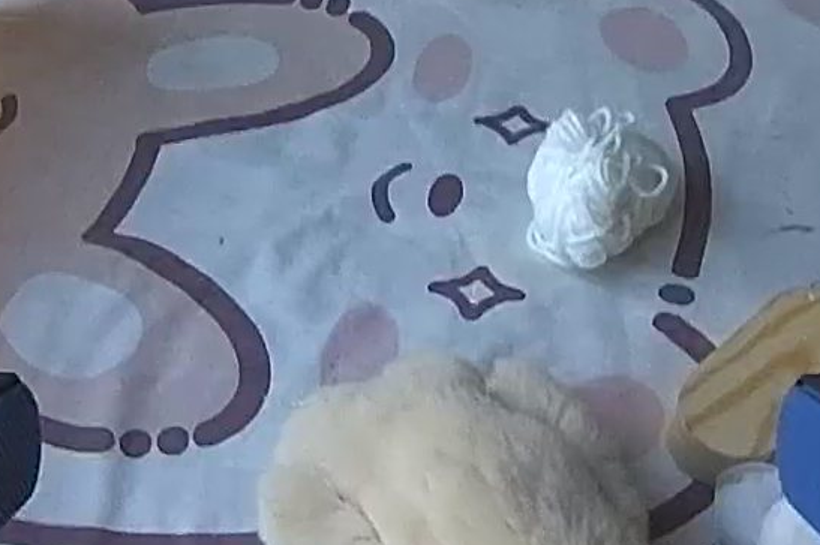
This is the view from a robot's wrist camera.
Which is it for the cream fluffy plush to reach the white yarn ball: farther from the camera, or closer to it?
Answer:
farther
Would the white yarn ball turn out too wide for fingers spreading to 30 mm?
Answer:
Yes.
Which way, left or right, should the cream fluffy plush be dragged across the image to reach the wooden block @ [765, 358]?
Answer:
right
